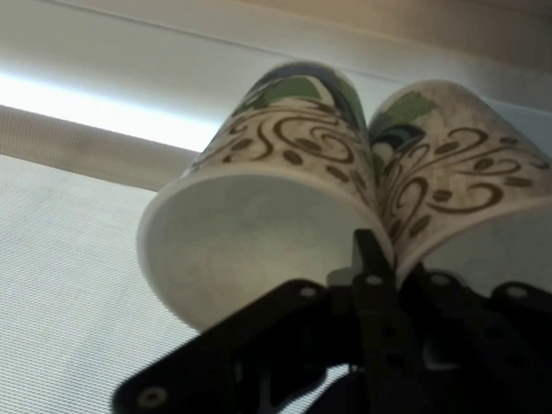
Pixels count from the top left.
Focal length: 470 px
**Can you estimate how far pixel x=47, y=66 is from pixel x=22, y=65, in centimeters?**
1.6 centimeters

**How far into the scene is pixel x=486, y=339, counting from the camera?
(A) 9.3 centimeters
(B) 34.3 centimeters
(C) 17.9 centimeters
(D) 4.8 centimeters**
A

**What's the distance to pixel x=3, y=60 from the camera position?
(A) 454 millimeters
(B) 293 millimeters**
B

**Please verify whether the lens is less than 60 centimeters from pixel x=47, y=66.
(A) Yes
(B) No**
A

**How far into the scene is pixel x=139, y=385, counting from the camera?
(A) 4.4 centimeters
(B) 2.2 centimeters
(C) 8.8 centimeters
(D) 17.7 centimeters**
C

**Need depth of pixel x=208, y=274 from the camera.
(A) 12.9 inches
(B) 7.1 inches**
B

